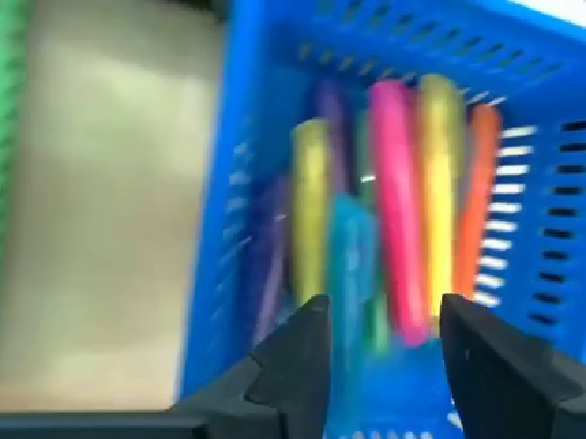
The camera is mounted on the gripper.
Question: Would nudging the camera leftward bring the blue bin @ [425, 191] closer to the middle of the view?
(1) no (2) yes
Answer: 1

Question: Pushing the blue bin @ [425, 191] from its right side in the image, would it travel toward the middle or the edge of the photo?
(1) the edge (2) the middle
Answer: 2

